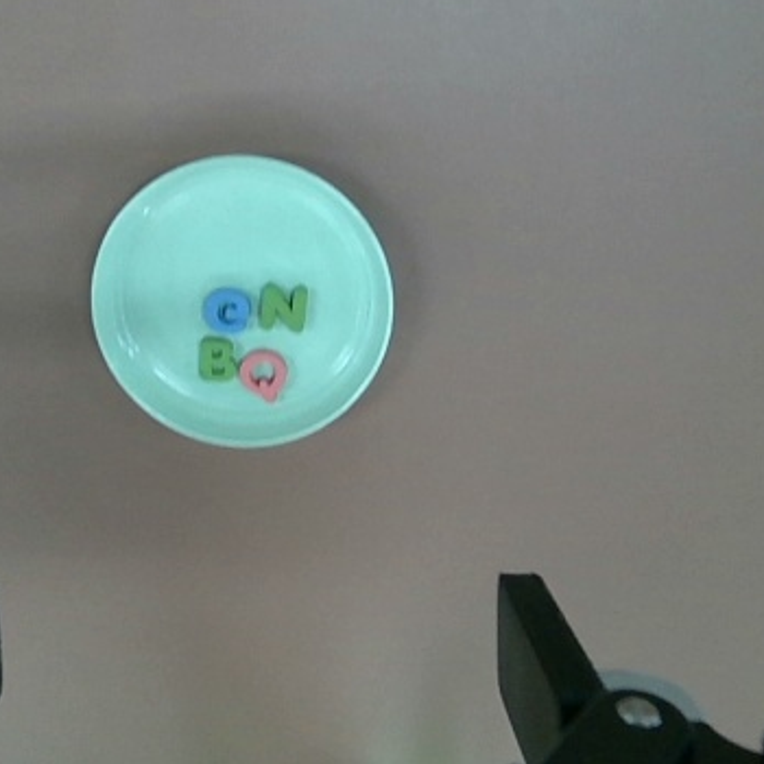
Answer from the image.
how far do the fingers have to go forward to get to the mint plate at (234, 225)
In mm, please.
Still 408 mm.
Quick one: is the mint plate at (234, 225) leftward of the tool tip? True or false?
true
